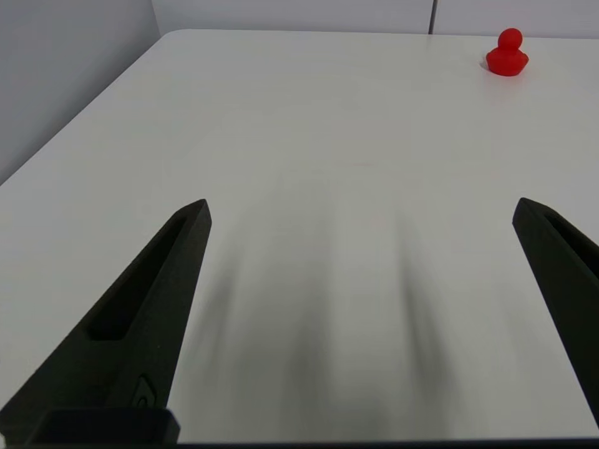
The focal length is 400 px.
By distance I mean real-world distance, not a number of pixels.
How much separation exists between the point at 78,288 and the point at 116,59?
35.2 cm

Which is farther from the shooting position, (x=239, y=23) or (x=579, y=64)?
(x=239, y=23)

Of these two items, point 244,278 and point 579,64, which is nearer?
point 244,278

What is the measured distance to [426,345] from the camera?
0.197 m

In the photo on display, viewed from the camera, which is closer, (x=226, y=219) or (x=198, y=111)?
(x=226, y=219)

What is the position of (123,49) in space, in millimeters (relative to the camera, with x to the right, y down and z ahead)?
(-212, -213, 511)

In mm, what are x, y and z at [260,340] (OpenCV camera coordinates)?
(-19, 59, 206)

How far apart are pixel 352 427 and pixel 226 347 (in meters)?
0.073

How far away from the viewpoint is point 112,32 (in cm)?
48.0

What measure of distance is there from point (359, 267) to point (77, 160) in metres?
0.252

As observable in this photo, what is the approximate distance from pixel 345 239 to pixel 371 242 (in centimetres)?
1.7

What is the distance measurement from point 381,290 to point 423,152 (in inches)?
6.18

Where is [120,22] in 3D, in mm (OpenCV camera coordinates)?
(-211, -239, 499)

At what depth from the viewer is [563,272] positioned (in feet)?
0.300

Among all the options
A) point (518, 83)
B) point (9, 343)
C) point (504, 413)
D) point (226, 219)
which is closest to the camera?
point (504, 413)

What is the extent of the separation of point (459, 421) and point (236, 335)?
114mm

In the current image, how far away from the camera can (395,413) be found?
6.83 inches

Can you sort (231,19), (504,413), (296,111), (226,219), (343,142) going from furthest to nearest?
(231,19), (296,111), (343,142), (226,219), (504,413)

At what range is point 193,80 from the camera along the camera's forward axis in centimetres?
46.2

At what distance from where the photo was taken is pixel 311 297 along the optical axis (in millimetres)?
225

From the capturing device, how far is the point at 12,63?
33.3 centimetres

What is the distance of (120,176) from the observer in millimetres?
323

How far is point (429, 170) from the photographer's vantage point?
312 millimetres
